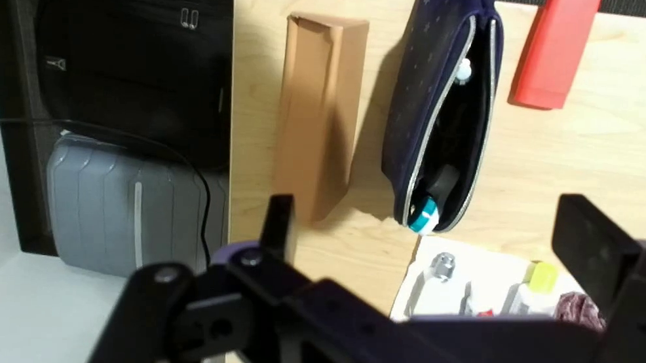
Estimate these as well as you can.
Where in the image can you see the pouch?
(x=414, y=99)
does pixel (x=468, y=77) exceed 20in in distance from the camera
No.
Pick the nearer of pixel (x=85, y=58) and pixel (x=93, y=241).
pixel (x=85, y=58)
